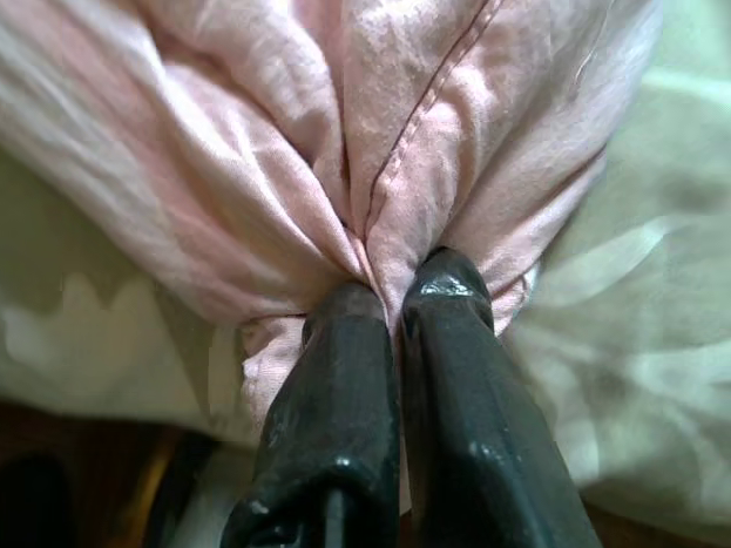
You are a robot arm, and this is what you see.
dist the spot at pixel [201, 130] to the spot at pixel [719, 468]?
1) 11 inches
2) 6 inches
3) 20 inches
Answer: 2
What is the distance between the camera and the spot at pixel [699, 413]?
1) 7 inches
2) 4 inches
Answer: 2
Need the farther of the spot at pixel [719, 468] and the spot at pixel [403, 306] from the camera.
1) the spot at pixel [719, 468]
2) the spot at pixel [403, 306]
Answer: 1
